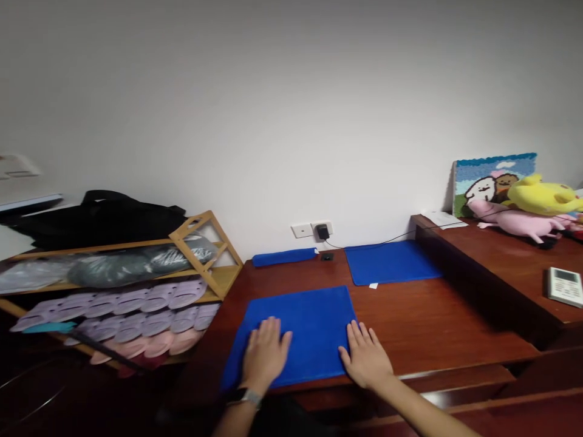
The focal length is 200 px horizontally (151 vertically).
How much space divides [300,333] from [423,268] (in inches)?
19.90

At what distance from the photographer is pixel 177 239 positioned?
652 mm

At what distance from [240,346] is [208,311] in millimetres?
457

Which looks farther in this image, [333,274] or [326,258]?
[326,258]

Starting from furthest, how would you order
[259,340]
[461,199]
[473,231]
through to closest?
[461,199] > [473,231] > [259,340]

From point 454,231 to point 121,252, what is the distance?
1.168 m

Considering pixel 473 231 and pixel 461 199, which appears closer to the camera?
pixel 473 231

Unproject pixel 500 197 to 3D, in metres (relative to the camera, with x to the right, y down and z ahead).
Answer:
(0.849, -0.112, 0.632)

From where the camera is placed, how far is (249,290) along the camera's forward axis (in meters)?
0.811

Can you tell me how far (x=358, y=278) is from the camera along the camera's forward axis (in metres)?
0.701

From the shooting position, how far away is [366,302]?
0.595 meters

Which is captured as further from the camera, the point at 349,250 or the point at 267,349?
the point at 349,250

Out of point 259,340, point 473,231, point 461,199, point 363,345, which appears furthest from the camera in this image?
point 461,199

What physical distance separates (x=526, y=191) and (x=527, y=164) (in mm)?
291

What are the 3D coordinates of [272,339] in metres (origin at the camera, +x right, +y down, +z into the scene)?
(-0.043, 0.403, 0.517)

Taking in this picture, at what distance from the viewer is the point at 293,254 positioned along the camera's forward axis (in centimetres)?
92.1

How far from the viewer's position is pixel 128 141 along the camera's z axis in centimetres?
126.9

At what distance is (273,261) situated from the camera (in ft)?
3.031

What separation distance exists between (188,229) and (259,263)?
38.4cm

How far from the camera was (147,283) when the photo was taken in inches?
37.73

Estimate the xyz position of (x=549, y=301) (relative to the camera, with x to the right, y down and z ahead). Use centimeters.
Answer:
(52.6, 22.9, 29.9)

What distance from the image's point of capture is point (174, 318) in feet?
3.179

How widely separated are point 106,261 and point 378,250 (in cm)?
95.4
